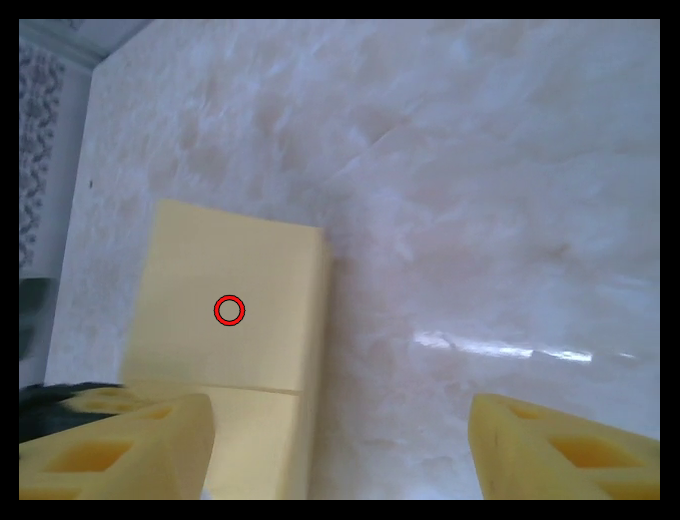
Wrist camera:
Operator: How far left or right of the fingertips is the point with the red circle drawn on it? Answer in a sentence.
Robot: Relative to the jaws, the side-to-side position of the point with the red circle drawn on it is 0.060 m to the left.
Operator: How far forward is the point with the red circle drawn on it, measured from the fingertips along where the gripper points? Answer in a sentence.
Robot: The forward offset of the point with the red circle drawn on it from the gripper's fingertips along the approach axis is 0.113 m.
